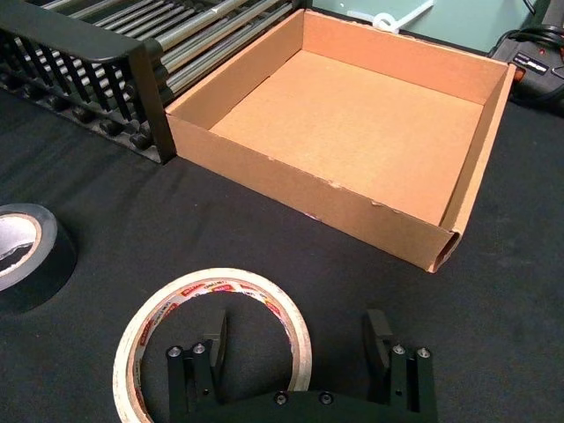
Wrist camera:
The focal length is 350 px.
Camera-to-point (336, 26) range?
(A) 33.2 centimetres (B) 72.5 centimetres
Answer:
(A) 33.2 centimetres
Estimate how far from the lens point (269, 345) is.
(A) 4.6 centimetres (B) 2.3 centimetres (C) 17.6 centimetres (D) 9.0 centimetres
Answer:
(C) 17.6 centimetres
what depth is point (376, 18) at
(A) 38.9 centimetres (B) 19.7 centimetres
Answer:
(A) 38.9 centimetres
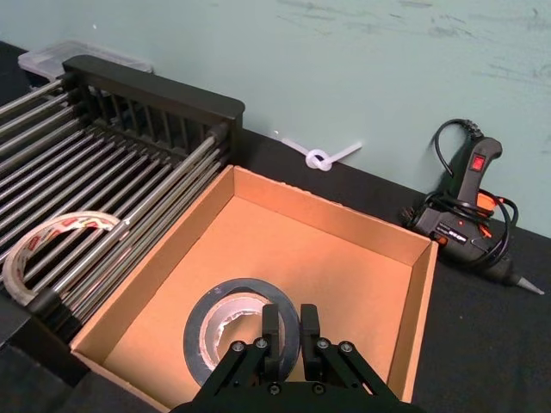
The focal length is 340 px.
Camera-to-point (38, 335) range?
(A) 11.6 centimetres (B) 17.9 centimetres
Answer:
(B) 17.9 centimetres
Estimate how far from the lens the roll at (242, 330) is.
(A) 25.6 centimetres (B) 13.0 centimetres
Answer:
(A) 25.6 centimetres
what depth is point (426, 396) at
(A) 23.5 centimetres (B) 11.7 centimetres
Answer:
(A) 23.5 centimetres
